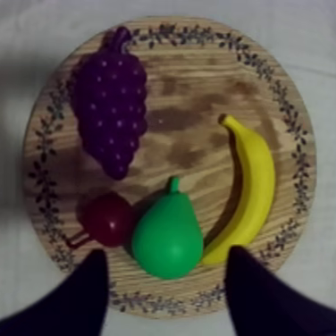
The estimated width of the pear at column 168, row 238 is 67 mm.
Measured point to point, the pear at column 168, row 238 and the grapes at column 110, row 107 are 127 mm apart.
